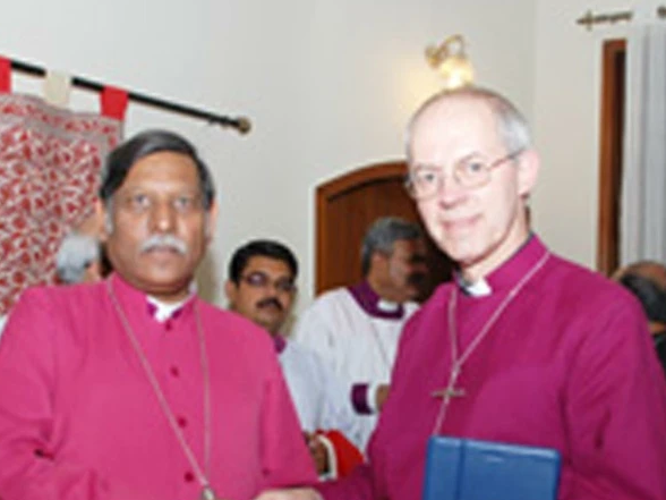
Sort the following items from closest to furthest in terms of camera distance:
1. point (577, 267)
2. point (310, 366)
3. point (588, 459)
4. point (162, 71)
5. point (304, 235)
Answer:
point (588, 459), point (577, 267), point (310, 366), point (162, 71), point (304, 235)

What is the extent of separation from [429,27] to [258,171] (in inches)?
60.6

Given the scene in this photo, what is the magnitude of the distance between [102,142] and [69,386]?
109 inches

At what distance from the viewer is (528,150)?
5.15ft

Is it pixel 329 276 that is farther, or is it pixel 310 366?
pixel 329 276

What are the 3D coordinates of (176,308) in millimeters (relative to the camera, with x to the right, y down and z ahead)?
(-319, 121, 1933)

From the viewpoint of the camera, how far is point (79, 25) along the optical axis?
4343mm

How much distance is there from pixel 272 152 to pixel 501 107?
13.2ft

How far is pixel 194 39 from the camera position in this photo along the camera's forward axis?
16.4 feet

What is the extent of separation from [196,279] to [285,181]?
934mm

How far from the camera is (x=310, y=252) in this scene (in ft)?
18.7

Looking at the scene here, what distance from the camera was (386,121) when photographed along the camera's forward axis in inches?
230

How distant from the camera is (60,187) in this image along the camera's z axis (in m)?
4.07

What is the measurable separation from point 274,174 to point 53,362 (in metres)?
3.92

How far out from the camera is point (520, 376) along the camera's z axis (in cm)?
144

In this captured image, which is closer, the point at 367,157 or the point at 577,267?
the point at 577,267

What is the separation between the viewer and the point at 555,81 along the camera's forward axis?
247 inches

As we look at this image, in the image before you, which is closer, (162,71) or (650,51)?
(162,71)

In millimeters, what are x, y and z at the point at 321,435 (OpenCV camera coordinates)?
(-41, 637, 3211)

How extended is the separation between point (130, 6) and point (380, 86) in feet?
5.70

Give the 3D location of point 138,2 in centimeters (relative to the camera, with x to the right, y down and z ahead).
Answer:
(-93, -118, 467)

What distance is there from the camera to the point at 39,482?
151cm

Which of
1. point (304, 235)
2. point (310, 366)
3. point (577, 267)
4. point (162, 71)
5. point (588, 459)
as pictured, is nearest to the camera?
point (588, 459)
